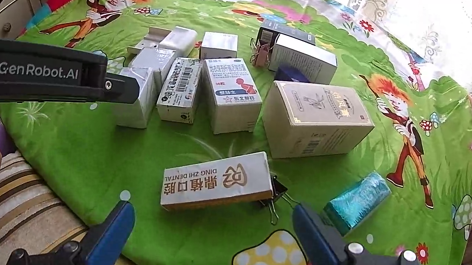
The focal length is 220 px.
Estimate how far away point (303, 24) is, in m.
0.38
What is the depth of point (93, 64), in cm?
7.4
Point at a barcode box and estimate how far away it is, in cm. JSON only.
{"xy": [176, 104], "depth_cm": 18.7}
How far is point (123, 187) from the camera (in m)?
0.17
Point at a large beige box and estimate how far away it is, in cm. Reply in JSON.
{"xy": [306, 118], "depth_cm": 15.5}
